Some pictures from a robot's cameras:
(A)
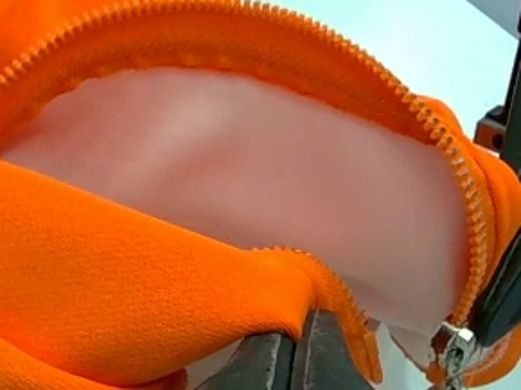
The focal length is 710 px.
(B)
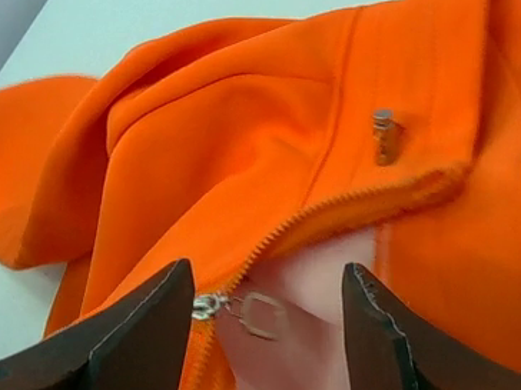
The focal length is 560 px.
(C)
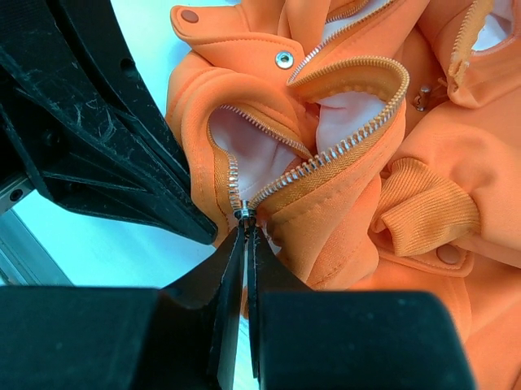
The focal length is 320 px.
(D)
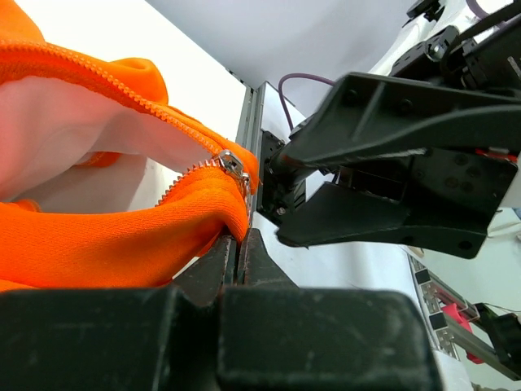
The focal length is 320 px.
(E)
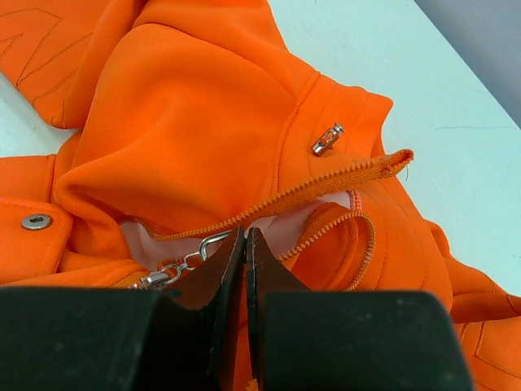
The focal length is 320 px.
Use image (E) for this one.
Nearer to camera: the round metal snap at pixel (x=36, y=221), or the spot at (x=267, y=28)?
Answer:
the round metal snap at pixel (x=36, y=221)
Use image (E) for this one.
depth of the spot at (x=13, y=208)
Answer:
7 inches
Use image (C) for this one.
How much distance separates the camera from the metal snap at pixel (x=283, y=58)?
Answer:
9 inches
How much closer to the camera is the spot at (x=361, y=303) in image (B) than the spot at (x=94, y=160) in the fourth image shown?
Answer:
7 inches
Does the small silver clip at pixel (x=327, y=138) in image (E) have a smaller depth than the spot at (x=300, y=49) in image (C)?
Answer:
yes
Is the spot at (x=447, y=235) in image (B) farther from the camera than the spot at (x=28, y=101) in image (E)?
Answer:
no
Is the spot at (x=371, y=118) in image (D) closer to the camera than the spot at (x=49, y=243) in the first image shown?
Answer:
no
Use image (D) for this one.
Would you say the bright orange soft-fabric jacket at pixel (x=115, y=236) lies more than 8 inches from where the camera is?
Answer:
no
